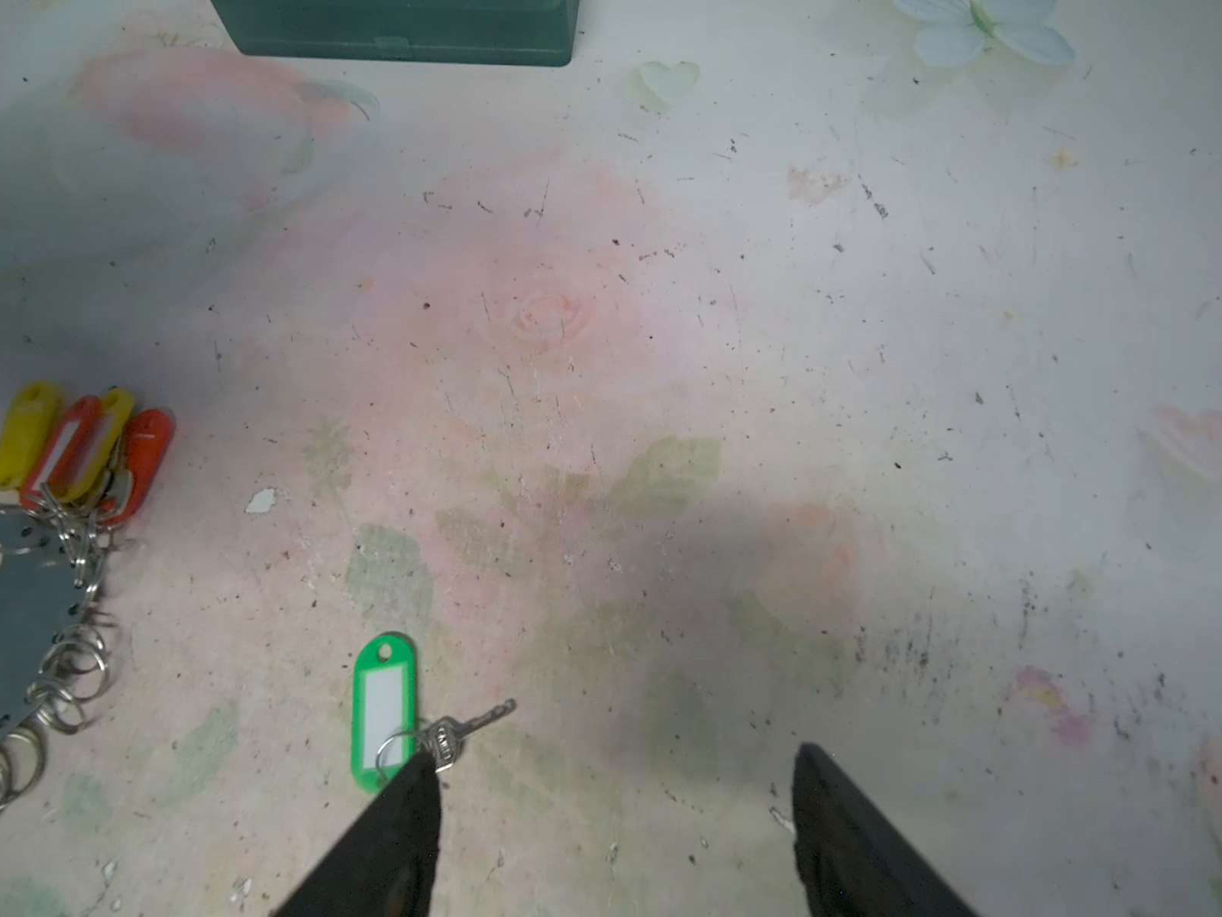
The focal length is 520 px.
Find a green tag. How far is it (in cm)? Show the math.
Pixel: (383, 711)
Endpoints: (352, 712), (416, 713)
Apparent size = sqrt((416 - 352)**2 + (713 - 712)**2) = 64 px
Physical size ~ 2.3 cm
Distance from the camera = focal length * physical size / apparent size = 520 * 2.3 / 64 = 18.7 cm
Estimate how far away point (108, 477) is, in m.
0.210
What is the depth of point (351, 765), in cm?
17.9
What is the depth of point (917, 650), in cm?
19.0
